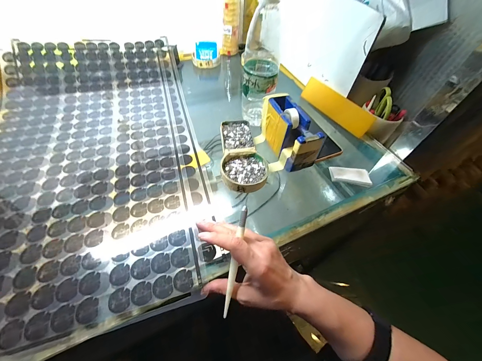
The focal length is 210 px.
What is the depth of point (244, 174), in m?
0.354
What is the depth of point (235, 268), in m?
0.251
